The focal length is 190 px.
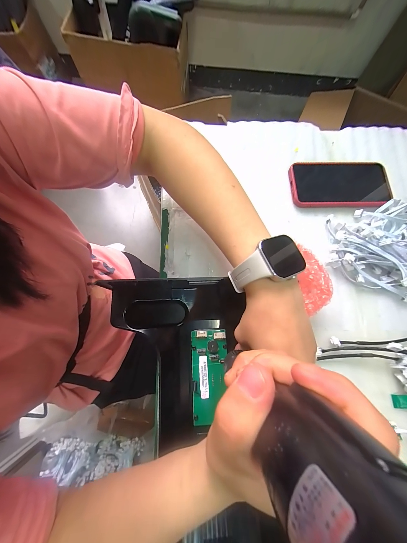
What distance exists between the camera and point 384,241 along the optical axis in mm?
278

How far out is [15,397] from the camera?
20.6 centimetres

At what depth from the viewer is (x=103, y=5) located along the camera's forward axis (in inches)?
36.88

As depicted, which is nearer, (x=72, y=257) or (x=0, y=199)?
(x=0, y=199)

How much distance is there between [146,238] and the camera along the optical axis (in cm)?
110.1

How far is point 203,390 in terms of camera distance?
24.5 centimetres

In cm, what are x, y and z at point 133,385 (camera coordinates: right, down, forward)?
(-14.8, 24.1, 41.4)

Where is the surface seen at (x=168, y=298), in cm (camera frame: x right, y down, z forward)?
(-4.7, 3.6, 26.3)

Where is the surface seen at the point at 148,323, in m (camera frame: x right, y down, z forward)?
(-0.073, 0.069, 0.259)

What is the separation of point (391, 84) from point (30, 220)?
2032 millimetres

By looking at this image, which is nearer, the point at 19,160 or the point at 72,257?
the point at 19,160

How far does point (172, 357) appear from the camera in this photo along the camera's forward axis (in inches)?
9.81

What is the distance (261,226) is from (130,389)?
0.423m

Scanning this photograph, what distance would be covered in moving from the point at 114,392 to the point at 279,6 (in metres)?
1.964

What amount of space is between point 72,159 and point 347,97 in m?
1.690

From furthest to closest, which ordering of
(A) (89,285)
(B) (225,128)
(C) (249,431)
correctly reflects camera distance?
(B) (225,128) > (A) (89,285) > (C) (249,431)

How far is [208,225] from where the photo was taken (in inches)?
8.09

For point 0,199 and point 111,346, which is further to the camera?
point 111,346

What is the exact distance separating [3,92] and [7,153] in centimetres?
4.2

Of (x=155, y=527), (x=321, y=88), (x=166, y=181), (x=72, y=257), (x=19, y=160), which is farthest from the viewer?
(x=321, y=88)

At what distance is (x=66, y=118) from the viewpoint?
6.76 inches

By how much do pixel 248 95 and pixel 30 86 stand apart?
180.7cm

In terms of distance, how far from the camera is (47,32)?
3.483 ft
